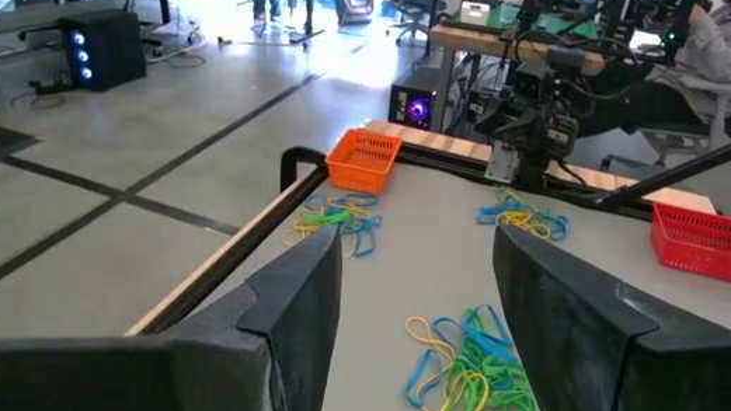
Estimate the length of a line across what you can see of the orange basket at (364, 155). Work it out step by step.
Real size ≈ 12.2 cm
Edge pixels: (329, 154), (390, 167)
Size in pixels = √((390 - 329)² + (167 - 154)²) = 62 px
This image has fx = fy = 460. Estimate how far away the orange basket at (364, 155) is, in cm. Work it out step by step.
Depth = focal length · real size / size in pixels = 460 · 12.2 / 62 = 90.5 cm
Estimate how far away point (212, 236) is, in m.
1.902
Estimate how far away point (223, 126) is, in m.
2.787
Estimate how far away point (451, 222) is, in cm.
76.8
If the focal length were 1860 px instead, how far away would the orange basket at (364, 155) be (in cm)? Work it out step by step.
Depth = focal length · real size / size in pixels = 1860 · 12.2 / 62 = 366.0 cm
